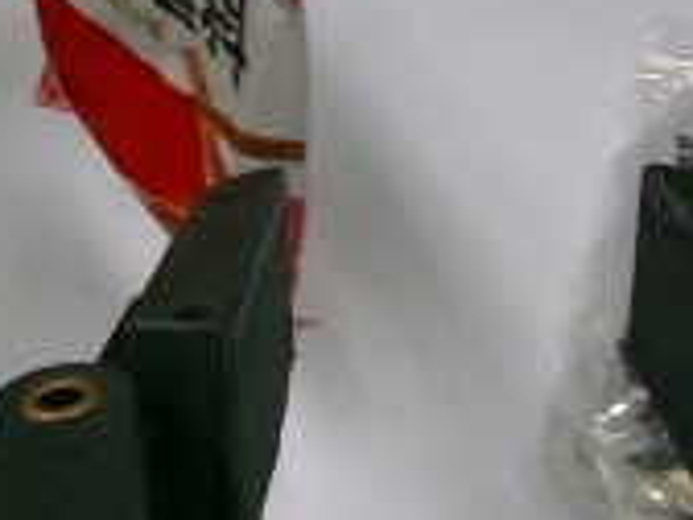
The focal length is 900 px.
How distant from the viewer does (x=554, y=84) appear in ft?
1.280

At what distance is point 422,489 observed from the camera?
266 millimetres

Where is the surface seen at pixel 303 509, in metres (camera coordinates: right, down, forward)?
(-0.012, 0.070, 0.264)

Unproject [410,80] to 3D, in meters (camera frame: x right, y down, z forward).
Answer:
(0.029, -0.081, 0.398)

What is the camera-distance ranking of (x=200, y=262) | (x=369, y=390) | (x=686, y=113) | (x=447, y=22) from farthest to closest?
(x=447, y=22) → (x=686, y=113) → (x=369, y=390) → (x=200, y=262)

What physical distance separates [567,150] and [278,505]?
0.605 feet

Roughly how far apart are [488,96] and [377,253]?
0.104 metres

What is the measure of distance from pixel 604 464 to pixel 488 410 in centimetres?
4.2

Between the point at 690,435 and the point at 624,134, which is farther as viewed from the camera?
the point at 624,134

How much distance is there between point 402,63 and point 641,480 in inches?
8.93

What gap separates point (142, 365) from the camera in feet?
0.242

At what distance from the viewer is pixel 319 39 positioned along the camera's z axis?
42.5 cm

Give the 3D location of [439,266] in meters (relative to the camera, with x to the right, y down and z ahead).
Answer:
(0.033, 0.002, 0.322)

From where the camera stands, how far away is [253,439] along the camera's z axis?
8.2 cm

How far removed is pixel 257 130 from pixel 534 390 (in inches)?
5.41

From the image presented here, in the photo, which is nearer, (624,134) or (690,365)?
(690,365)

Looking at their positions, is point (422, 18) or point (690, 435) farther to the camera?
point (422, 18)

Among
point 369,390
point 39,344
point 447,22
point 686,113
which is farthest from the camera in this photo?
point 447,22

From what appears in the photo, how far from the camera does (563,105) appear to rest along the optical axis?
1.244 feet

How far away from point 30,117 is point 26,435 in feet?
1.176

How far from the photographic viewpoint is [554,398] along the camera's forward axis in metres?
0.283

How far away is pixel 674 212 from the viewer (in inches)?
3.51

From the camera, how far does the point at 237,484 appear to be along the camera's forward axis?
0.254ft
